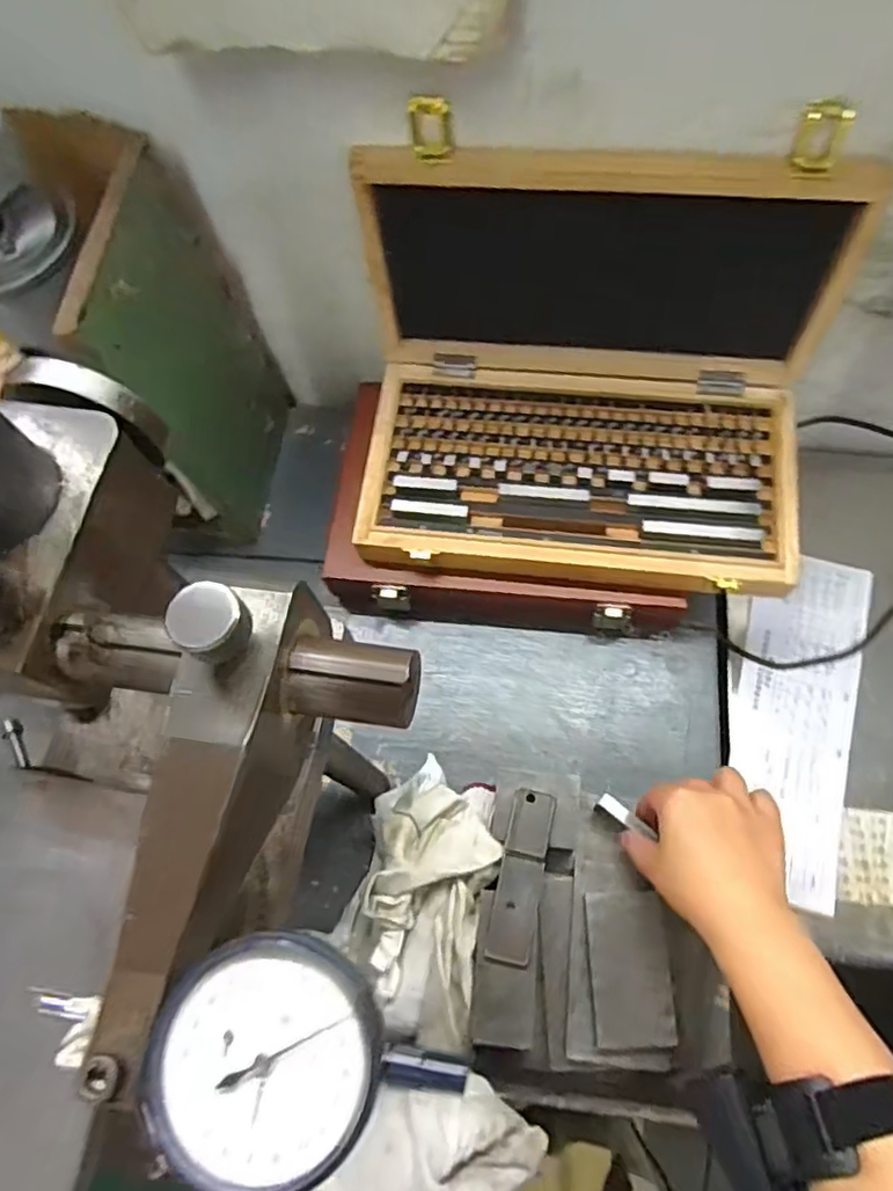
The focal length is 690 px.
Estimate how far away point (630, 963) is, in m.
0.447
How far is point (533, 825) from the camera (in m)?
0.469
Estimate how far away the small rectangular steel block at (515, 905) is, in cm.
45.5
